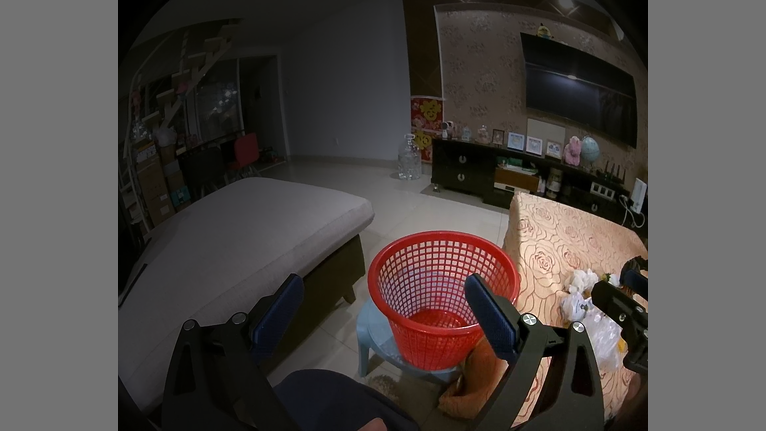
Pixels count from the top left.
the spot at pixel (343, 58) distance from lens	1.9 m.
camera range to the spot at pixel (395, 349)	0.3 m.
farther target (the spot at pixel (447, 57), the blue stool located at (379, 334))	The spot at pixel (447, 57).
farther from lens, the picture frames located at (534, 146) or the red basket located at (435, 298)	The picture frames.
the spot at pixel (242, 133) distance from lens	2.4 m.
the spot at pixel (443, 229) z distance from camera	1.2 m.
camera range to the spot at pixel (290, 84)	2.6 m.
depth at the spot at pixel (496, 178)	1.4 m.
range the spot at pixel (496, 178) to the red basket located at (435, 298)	1.3 m.
